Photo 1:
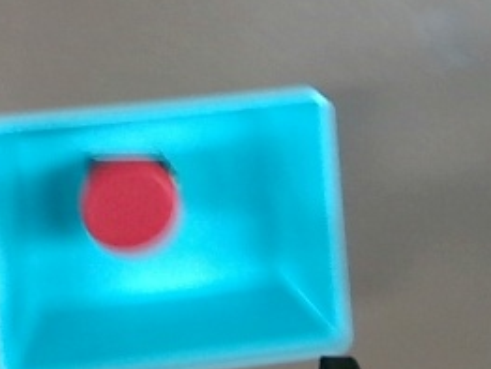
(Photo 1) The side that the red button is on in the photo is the left.
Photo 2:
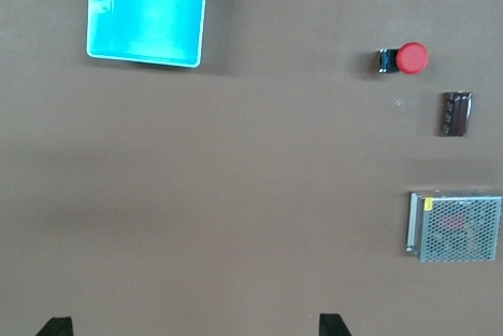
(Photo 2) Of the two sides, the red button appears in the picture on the right.
